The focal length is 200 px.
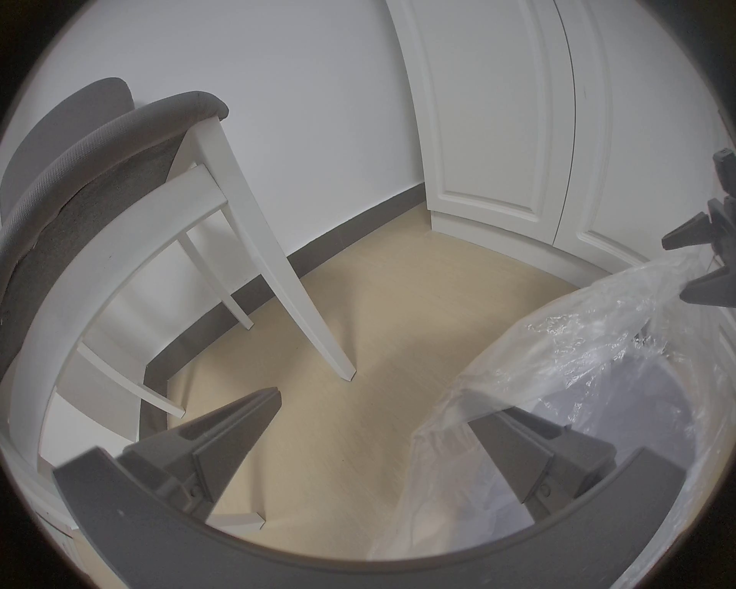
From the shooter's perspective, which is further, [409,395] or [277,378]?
[277,378]

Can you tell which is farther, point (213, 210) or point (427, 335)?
point (427, 335)

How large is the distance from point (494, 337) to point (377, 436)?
0.957ft

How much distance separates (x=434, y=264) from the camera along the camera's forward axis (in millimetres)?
553

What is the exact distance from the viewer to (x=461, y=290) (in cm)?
46.3

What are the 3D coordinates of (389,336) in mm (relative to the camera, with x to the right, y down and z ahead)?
(45, 90, 419)

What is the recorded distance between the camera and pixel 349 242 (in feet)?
2.38

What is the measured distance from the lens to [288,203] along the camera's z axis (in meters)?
0.54

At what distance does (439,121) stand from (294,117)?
15.54 inches

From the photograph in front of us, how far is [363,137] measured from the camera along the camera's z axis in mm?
575

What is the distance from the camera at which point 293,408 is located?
0.34 meters

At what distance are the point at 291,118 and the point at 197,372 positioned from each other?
2.561ft

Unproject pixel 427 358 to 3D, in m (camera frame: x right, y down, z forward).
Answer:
(0.113, 0.123, 0.364)

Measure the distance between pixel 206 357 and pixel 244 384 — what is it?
0.699 feet

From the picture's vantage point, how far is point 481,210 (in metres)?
0.48

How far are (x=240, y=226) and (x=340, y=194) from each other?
1.807 ft

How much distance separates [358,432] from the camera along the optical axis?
0.29 meters

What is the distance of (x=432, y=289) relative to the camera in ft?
1.60

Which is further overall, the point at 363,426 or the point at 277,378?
the point at 277,378

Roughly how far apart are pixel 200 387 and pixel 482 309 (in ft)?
2.46

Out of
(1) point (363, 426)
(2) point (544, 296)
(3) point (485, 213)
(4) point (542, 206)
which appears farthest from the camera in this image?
(3) point (485, 213)

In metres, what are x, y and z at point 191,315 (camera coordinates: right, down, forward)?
(-0.517, 0.062, 0.457)

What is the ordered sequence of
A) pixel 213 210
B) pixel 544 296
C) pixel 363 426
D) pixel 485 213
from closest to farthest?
pixel 213 210
pixel 363 426
pixel 544 296
pixel 485 213
